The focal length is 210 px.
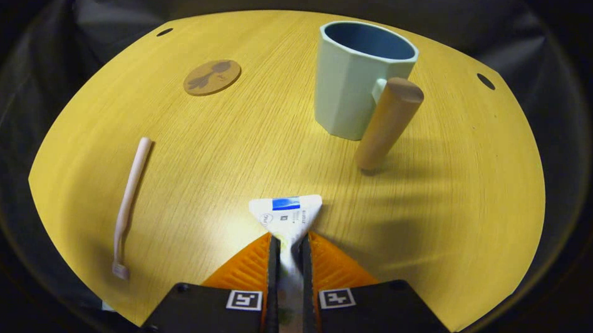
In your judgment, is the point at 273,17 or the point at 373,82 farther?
the point at 273,17

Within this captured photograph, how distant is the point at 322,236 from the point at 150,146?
8.11 inches

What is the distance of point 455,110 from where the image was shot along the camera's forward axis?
0.690 feet

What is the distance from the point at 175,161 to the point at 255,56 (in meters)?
0.207

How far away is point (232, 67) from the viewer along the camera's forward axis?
0.237 metres

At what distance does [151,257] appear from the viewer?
131 millimetres

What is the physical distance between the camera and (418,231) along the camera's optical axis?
145 millimetres

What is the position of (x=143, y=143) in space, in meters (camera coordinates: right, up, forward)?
(-0.169, 0.026, 0.174)

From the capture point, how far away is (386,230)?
14.8 centimetres

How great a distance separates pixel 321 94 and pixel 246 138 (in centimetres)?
8.4

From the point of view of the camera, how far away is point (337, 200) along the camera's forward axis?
161 millimetres

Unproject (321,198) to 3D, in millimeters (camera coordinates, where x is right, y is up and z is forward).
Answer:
(19, -28, 148)

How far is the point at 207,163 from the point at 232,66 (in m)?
0.167

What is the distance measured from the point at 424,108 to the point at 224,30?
0.417 meters

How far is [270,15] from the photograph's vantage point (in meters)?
0.356

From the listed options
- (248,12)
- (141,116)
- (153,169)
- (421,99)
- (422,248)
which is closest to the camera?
(421,99)

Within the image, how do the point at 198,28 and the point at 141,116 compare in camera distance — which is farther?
the point at 198,28

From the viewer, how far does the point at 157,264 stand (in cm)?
12.9

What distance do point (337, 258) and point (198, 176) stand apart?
141mm

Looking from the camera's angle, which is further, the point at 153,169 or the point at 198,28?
the point at 198,28

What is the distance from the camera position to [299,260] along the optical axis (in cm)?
11.6

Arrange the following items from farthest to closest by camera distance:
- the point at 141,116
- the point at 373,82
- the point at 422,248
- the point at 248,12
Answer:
1. the point at 248,12
2. the point at 141,116
3. the point at 422,248
4. the point at 373,82

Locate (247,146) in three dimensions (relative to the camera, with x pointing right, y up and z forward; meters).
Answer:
(-0.046, 0.021, 0.183)
